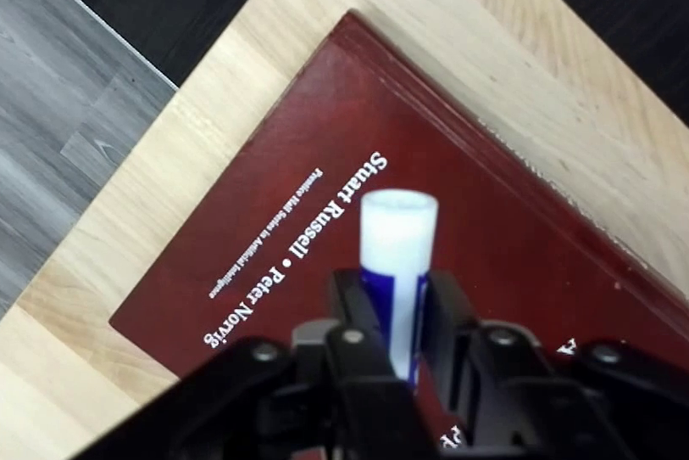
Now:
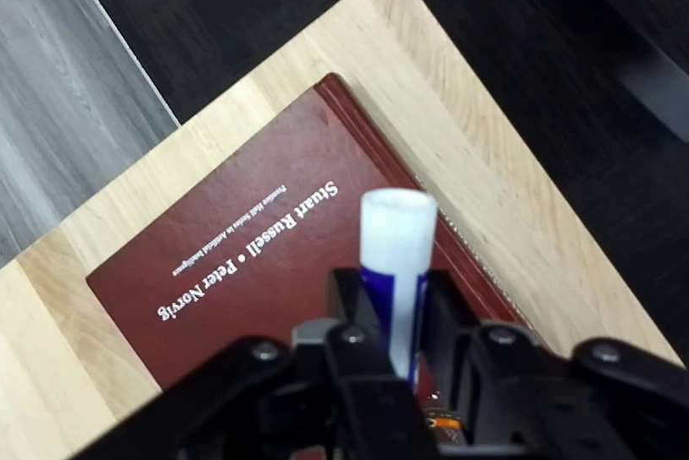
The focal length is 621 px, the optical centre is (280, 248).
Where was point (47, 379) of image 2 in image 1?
[96, 418]
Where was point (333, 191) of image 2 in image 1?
[381, 163]
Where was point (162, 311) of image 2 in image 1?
[209, 339]
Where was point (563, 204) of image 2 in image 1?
[656, 104]
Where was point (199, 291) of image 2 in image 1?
[246, 309]
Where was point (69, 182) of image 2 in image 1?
[18, 128]
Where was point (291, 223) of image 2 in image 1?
[337, 211]
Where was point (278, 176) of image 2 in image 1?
[309, 160]
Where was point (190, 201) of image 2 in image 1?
[207, 211]
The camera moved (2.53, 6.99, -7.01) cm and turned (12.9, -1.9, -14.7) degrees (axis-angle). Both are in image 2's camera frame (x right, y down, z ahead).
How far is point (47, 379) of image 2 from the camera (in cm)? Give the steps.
Same point in image 1: (96, 418)
Lens distortion: small
Without the rotation = (96, 418) rotated by (-12.9, 1.9, 14.7) degrees = (45, 521)
Parallax in y = 521 - 379 = 142 px
Pixels from centre = 521 - 248 = 273 px
Depth = (focal length * move down - pixels from centre * move ahead) / parallax = (621 * 6.99 - 273 * (-7.01)) / 142 = (4340.79 - (-1913.73)) / 142 = 6254.52 / 142 = 44.0 cm
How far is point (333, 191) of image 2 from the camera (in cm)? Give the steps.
Same point in image 1: (381, 163)
Lens distortion: small
Without the rotation = (381, 163) rotated by (-12.9, 1.9, 14.7) degrees = (403, 333)
Parallax in y = 333 - 191 = 142 px
Pixels from centre = 333 - 248 = 85 px
Depth = (focal length * move down - pixels from centre * move ahead) / parallax = (621 * 6.99 - 85 * (-7.01)) / 142 = (4340.79 - (-595.85)) / 142 = 4936.64 / 142 = 34.8 cm
